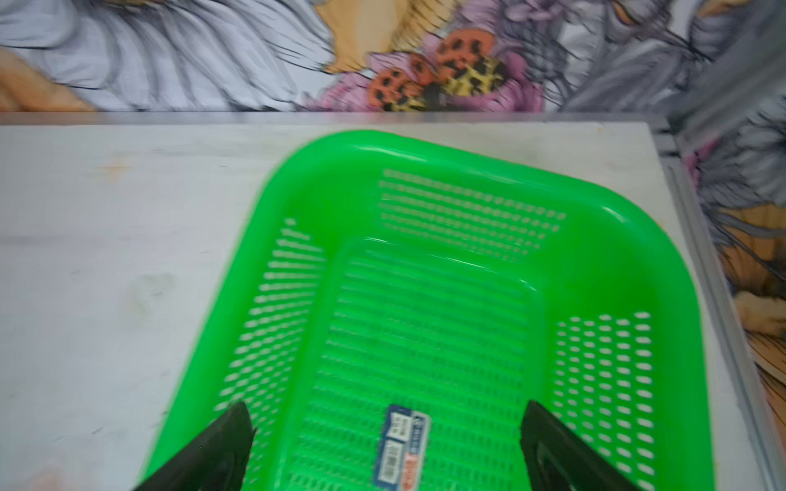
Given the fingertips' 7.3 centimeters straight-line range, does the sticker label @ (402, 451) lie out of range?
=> Yep
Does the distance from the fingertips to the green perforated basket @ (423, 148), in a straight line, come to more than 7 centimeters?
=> Yep
